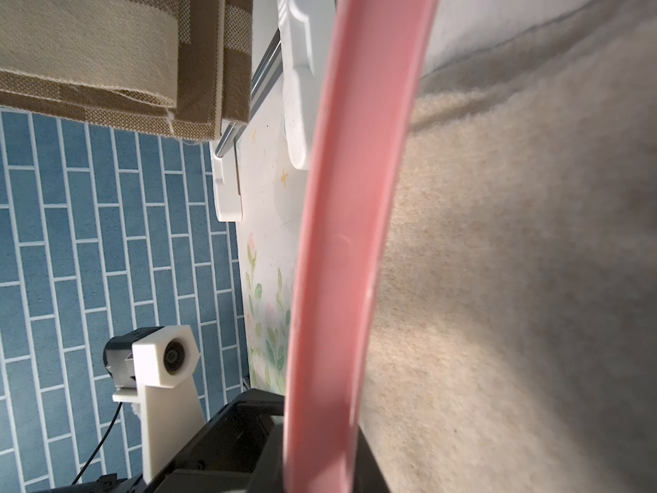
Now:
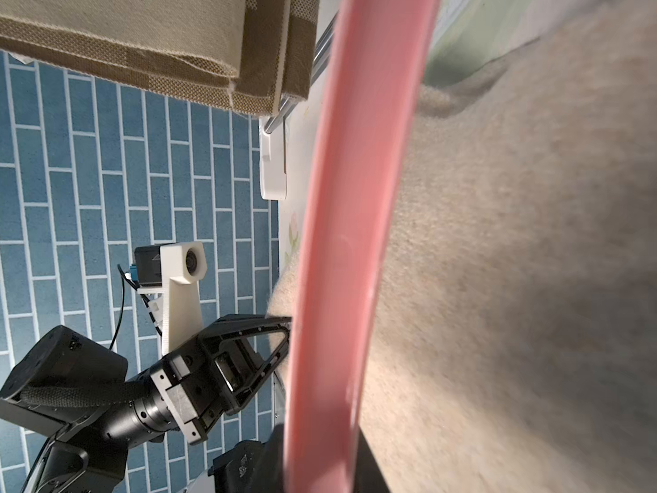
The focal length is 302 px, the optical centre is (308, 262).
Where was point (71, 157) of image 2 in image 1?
[7, 193]
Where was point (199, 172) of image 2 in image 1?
[151, 199]
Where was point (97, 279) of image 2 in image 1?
[43, 319]
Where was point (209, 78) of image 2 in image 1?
[147, 109]
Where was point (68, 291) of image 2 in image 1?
[9, 336]
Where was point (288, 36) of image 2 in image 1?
[224, 67]
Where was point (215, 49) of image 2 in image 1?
[150, 83]
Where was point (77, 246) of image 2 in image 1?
[18, 286]
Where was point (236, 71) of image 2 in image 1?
[173, 102]
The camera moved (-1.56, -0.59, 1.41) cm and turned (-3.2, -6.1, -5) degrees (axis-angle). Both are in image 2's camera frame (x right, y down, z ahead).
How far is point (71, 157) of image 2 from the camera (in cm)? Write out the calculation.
Same point in image 1: (7, 193)
Lens distortion: small, but non-square pixels can throw off triangulation
Depth ~ 55.4 cm
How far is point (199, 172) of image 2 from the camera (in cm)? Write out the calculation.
Same point in image 1: (151, 199)
Lens distortion: small
With the camera's turn undone = (151, 199) rotated by (3.2, 6.1, 5) degrees = (194, 173)
Shift in x = 194 - 199 = -5 px, too small to triangulate
Depth ~ 63.9 cm
